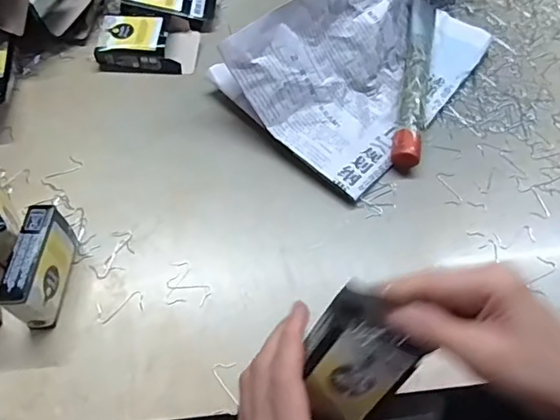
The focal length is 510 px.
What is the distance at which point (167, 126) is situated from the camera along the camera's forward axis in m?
0.489

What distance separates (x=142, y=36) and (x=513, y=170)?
39.1 centimetres

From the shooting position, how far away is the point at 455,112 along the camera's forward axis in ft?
1.659

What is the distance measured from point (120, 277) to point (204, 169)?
4.78 inches

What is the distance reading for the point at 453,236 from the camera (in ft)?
1.418

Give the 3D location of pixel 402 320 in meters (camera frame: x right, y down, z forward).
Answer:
(0.069, 0.061, 0.284)

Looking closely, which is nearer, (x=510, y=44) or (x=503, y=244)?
(x=503, y=244)

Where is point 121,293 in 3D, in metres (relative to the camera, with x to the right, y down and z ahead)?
(-0.121, 0.063, 0.399)

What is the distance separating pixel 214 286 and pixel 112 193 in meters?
0.129

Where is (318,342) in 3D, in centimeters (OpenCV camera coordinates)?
(2.2, 7.4, 28.9)

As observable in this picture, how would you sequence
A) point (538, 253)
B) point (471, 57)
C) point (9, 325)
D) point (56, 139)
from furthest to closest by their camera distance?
point (471, 57) > point (56, 139) > point (538, 253) > point (9, 325)

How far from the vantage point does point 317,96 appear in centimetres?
47.8

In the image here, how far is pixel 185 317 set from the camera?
1.282 feet

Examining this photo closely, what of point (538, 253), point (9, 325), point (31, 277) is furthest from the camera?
point (538, 253)

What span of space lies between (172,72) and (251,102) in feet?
0.394

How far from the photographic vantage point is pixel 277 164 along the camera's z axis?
0.473 metres

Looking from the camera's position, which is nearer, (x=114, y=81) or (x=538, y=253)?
(x=538, y=253)

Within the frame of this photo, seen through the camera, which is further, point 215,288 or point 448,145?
point 448,145

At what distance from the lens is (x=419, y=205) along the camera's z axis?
44.8cm

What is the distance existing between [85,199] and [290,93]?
20.3 centimetres

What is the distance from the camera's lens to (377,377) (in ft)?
0.962

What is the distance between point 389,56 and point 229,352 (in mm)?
330

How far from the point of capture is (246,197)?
0.454 metres
